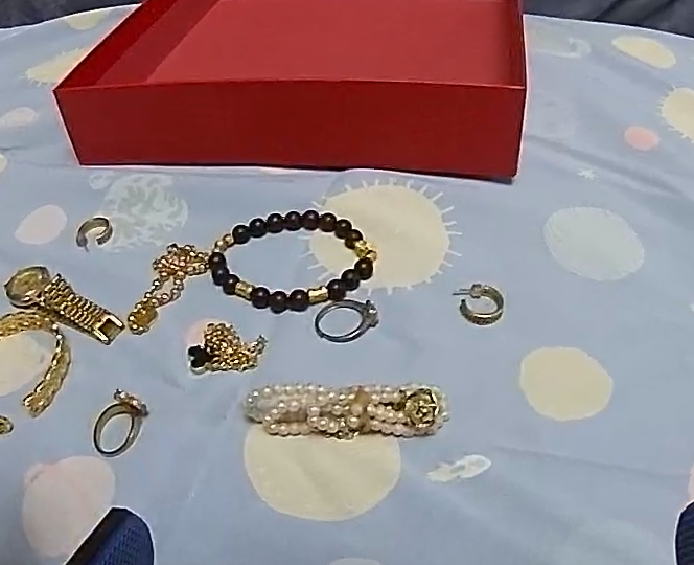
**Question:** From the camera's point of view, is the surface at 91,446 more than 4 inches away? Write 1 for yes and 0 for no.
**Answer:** 1

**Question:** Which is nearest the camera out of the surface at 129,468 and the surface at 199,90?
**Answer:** The surface at 129,468 is the nearer one.

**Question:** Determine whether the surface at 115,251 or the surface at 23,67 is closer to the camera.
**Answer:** The surface at 115,251 is closer to the camera.

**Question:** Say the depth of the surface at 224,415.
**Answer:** It's 8.7 inches away.

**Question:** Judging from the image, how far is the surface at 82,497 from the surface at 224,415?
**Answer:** Straight line: 2.3 inches.

